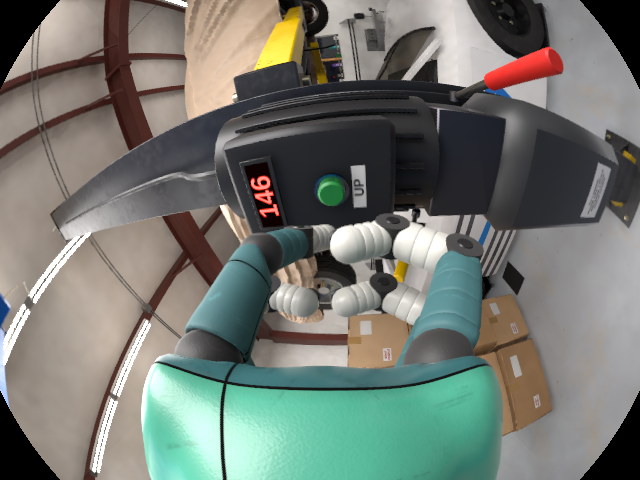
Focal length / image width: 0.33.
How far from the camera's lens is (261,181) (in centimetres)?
18.8

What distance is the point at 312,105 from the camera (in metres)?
0.217

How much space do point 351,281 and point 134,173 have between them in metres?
1.637

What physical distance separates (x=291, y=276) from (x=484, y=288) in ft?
6.430

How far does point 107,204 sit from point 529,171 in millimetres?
1089

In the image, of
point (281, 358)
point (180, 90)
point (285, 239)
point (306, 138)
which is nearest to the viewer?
point (285, 239)

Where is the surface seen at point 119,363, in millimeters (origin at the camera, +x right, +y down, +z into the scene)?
(-2706, 1667, 1599)

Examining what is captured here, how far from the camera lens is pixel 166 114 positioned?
286.6 centimetres

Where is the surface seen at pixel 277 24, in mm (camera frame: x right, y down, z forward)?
(-200, -1012, 619)

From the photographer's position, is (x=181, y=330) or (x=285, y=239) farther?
(x=181, y=330)

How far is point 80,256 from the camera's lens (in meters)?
1.421

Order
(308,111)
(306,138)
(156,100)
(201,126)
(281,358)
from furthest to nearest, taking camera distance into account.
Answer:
(281,358) → (156,100) → (201,126) → (308,111) → (306,138)

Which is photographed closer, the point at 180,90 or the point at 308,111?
the point at 308,111

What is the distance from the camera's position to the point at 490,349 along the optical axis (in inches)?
46.39

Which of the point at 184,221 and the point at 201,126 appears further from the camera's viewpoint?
the point at 184,221

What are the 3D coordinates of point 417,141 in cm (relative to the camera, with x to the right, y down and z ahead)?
(10.2, -10.3, 19.1)

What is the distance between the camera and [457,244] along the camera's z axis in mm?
72

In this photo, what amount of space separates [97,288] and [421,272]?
12.410ft

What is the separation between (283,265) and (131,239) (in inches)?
139.47

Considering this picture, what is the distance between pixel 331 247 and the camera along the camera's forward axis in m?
0.089

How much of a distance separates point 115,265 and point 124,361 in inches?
51.52

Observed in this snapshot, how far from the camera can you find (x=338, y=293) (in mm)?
108

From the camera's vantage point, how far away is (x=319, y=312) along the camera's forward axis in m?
2.148
